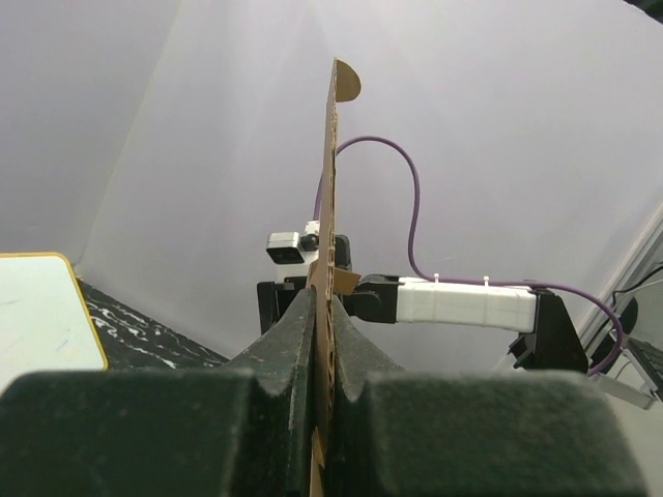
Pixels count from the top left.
What's the distance from my viewpoint to the surface at x=526, y=234? No need to be exact.
79 cm
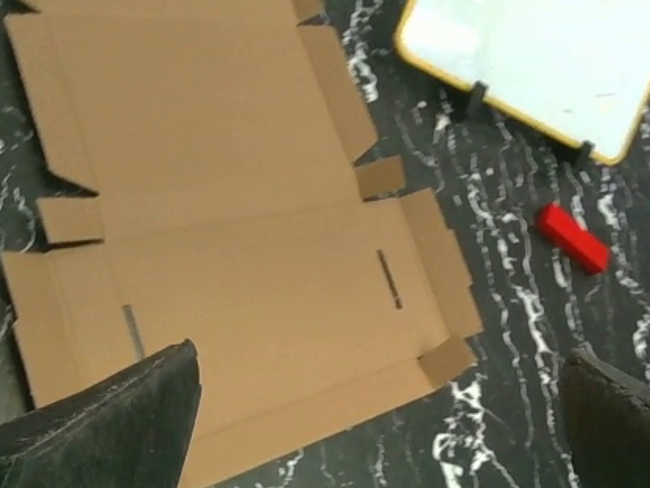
What's the distance from my viewpoint to the surface at x=243, y=176? No need to be exact.
45 cm
